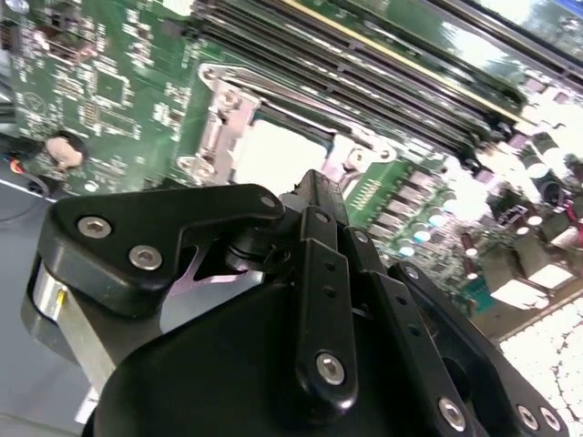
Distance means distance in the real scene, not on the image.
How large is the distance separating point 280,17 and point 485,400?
14.8cm

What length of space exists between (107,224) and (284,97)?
115 millimetres

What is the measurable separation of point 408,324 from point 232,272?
5.4 centimetres

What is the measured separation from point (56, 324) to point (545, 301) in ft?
0.744

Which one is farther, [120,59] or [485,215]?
[485,215]

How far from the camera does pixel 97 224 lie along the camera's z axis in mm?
76

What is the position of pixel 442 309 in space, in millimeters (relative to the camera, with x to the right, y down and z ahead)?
(47, 29, 110)

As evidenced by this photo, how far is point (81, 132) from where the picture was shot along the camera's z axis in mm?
202

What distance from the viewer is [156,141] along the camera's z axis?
0.199 metres

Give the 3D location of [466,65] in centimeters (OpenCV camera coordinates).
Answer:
(7.5, -6.4, 15.1)

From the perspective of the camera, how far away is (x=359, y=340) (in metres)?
0.086

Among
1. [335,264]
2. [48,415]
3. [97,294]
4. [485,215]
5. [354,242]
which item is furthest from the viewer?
[485,215]

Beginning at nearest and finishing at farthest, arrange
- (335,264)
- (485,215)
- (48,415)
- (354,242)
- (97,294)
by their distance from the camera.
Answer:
(97,294), (335,264), (354,242), (48,415), (485,215)

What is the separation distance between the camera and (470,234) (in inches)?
8.35

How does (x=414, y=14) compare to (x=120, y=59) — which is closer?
(x=414, y=14)

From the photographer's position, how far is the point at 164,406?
5.4cm

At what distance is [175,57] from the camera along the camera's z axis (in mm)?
167

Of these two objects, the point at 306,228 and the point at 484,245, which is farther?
the point at 484,245

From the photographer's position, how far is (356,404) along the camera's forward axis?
0.069 m

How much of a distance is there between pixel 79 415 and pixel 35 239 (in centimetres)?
10.4

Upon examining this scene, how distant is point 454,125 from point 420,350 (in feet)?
0.400

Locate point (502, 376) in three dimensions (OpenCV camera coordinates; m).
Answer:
(0.053, 0.040, 0.089)

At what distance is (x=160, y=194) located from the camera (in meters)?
0.094
